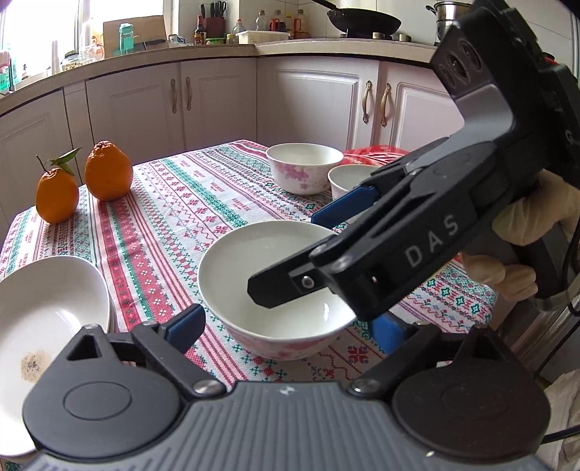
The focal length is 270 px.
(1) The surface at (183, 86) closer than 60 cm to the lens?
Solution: Nope
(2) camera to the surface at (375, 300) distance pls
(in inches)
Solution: About 2.7 in
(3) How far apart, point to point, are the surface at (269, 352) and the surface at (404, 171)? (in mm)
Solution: About 130 mm
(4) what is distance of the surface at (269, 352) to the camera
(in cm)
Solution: About 14.0 cm
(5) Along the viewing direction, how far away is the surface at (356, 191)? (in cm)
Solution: About 19.4 cm
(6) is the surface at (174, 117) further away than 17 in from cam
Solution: Yep
